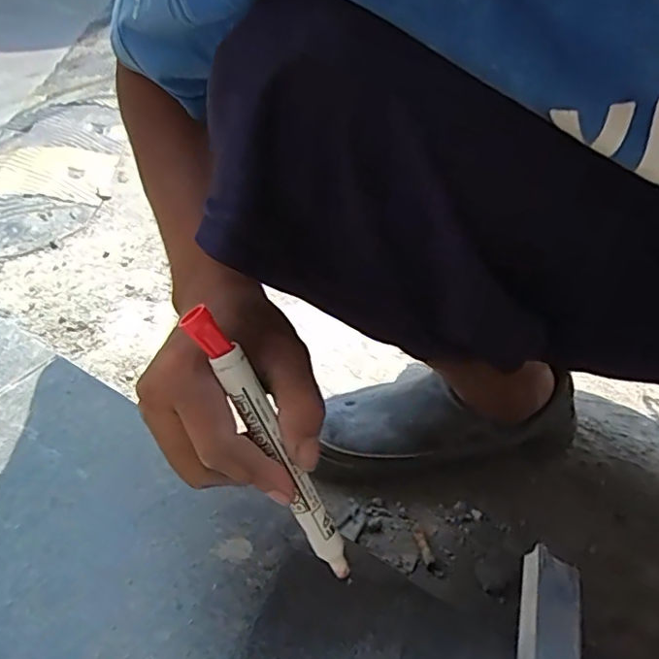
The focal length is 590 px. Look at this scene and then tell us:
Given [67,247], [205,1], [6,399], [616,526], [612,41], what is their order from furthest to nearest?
[67,247]
[616,526]
[6,399]
[205,1]
[612,41]

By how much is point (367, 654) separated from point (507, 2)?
0.317 metres

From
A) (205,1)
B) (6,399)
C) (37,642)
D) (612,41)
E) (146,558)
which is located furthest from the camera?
(6,399)

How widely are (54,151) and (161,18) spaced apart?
1119mm

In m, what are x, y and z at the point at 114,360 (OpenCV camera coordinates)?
(-0.254, 0.037, 0.667)

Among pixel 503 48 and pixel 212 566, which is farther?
pixel 212 566

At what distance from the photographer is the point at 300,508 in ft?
0.918

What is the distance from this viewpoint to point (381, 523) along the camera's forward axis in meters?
0.520

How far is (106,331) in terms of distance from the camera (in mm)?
749

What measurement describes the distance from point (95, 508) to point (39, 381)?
0.154 metres

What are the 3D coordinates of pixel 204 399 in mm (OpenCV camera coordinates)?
(-56, 31, 255)

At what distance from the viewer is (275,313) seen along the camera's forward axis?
30.2cm

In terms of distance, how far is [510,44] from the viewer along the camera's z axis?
8.62 inches

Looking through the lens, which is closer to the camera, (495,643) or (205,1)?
(205,1)

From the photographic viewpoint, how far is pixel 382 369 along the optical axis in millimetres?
703

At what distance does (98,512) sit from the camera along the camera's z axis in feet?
1.287

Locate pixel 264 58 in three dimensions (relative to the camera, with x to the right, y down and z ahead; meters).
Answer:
(-0.026, -0.104, 0.227)

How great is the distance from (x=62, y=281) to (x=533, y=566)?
841mm

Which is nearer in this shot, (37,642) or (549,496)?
(37,642)

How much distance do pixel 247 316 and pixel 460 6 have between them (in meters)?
0.158

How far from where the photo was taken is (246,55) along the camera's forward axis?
23.8 cm

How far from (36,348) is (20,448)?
0.123 m

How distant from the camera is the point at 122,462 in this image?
426mm
